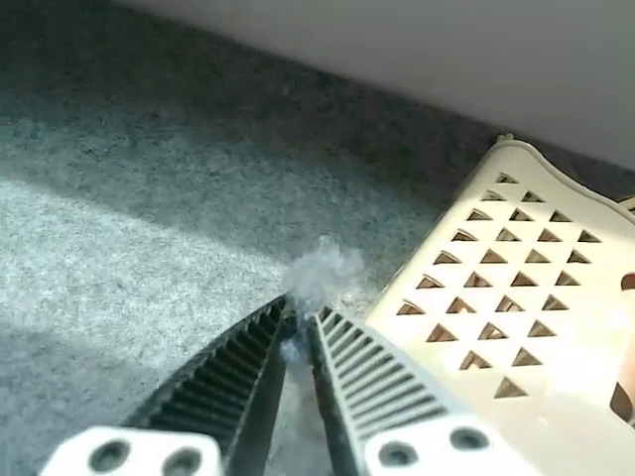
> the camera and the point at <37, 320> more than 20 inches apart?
No
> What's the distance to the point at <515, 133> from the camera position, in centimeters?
36.1 centimeters.
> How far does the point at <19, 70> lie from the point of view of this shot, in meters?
Estimated at 0.299 meters.
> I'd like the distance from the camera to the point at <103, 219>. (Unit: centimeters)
25.5 centimeters.
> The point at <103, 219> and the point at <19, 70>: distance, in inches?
roughly 5.3 inches
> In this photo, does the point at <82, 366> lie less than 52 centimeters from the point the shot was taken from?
Yes
